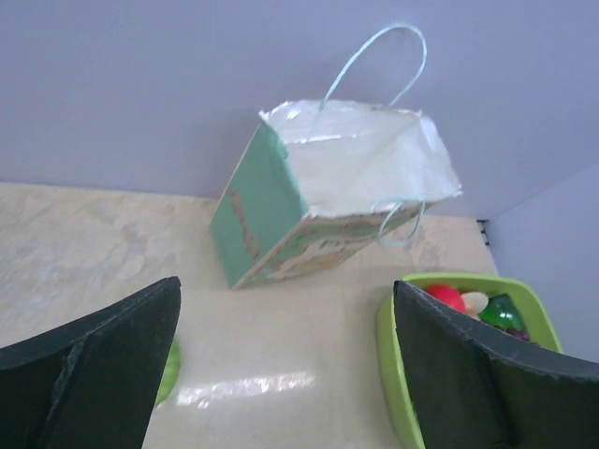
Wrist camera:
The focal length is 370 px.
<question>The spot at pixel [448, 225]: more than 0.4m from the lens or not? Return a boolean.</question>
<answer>True</answer>
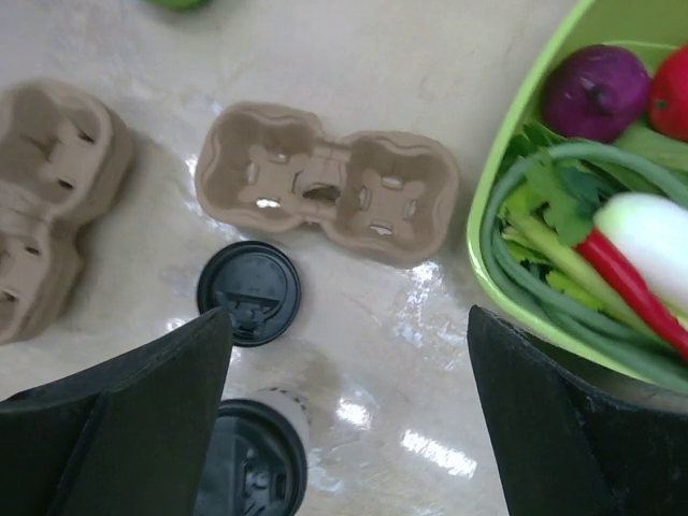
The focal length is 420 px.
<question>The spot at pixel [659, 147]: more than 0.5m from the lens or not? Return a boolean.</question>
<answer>False</answer>
